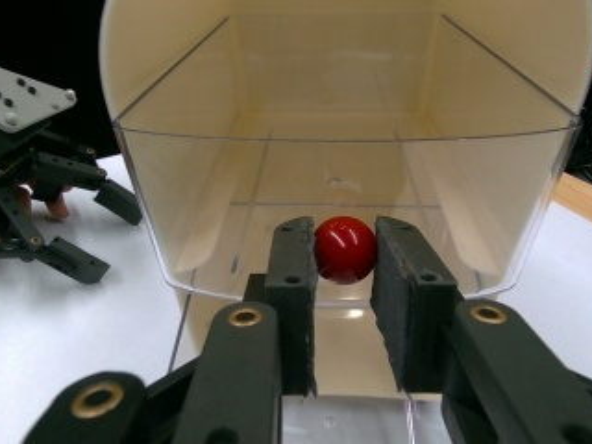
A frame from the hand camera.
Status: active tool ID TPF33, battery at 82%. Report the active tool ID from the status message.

The active tool ID is TPF33.

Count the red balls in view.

One red ball.

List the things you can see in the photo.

A shiny red ball, black gripper fingers, a clear plastic bin in a cream-coloured housing, another black gripper at the left, and a white tabletop.

what is distance between the glossy red ball at (345, 248) and the spot at (206, 426)
No need to be exact.

Around 0.06 m

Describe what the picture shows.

A black two-fingered gripper holds a shiny red ball in front of a clear plastic bin with a cream-coloured housing, with another black gripper off to the left.

